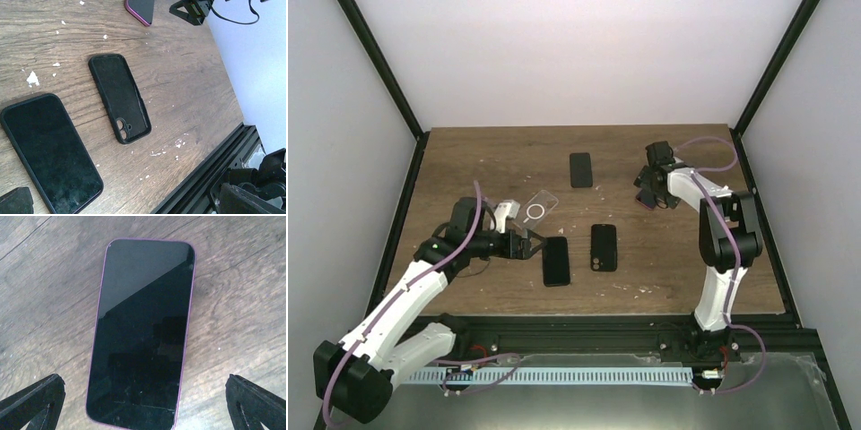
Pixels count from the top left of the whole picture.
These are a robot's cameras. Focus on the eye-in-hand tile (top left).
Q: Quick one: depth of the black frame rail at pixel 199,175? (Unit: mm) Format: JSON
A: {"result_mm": 443}
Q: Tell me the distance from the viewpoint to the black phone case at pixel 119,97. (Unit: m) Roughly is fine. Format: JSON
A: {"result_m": 0.34}
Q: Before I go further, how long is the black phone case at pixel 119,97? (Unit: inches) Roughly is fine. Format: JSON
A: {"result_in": 6}
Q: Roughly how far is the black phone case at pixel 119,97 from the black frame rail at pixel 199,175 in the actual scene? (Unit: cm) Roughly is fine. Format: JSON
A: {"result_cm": 26}
